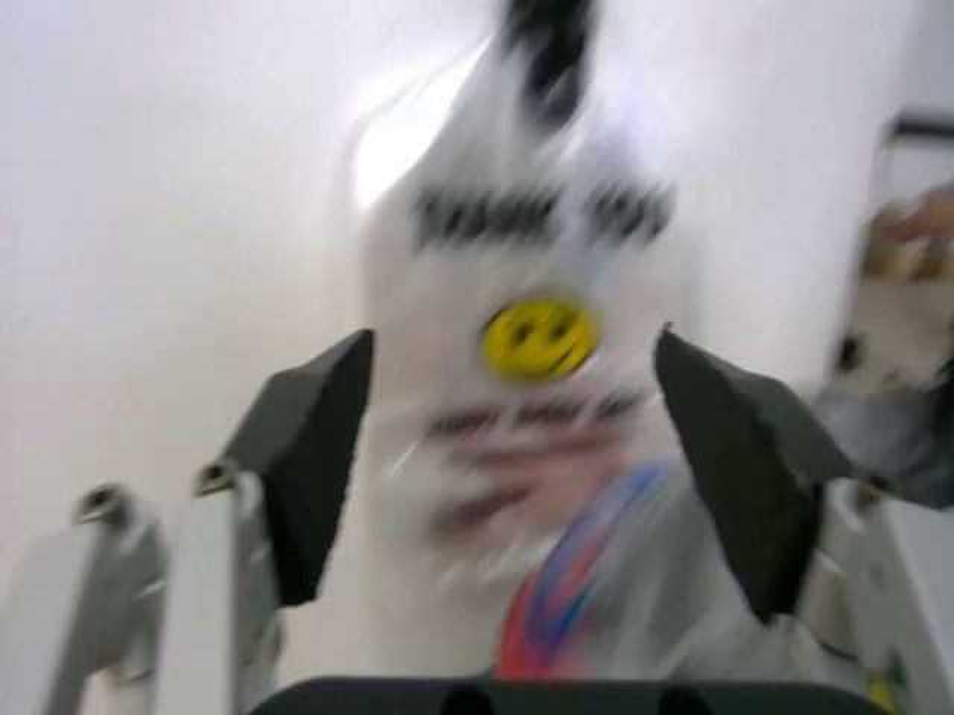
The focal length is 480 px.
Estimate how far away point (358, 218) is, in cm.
36.2
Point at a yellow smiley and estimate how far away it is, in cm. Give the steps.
Location: (541, 338)
Endpoints: (483, 338), (598, 338)
Apparent size = 598 − 483 = 115 px
Actual size ≈ 11.2 cm
Depth = focal length × actual size ÷ apparent size = 480 × 11.2 ÷ 115 = 46.7 cm
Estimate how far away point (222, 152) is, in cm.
34.9
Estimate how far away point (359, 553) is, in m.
0.474
